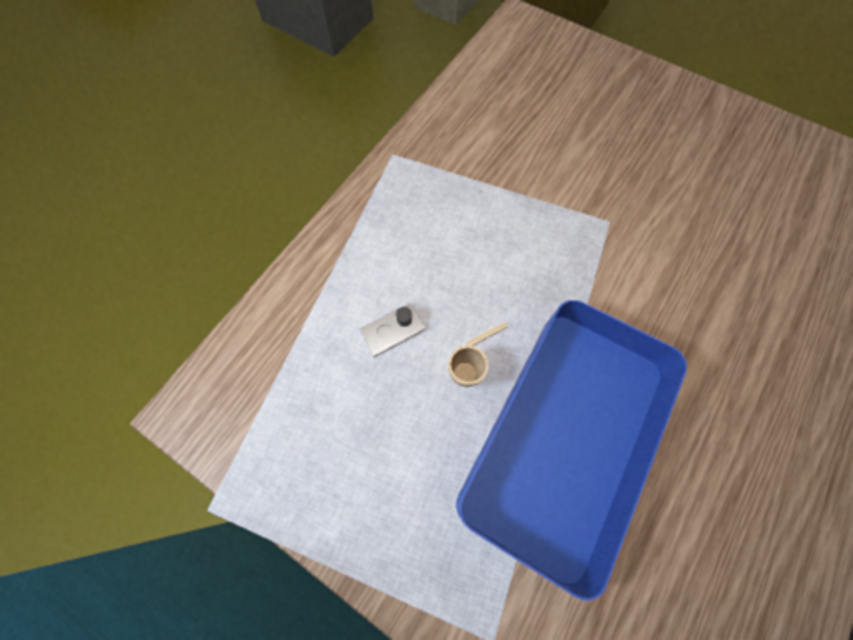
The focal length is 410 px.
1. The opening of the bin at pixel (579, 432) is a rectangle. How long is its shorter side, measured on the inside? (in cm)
16.0
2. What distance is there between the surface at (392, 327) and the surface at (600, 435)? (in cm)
30.1
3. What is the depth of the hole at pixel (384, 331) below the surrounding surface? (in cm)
0.6
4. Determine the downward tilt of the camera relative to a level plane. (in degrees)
70
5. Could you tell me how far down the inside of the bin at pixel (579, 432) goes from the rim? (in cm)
5.7
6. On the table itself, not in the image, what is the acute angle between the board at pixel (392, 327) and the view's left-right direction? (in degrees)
29
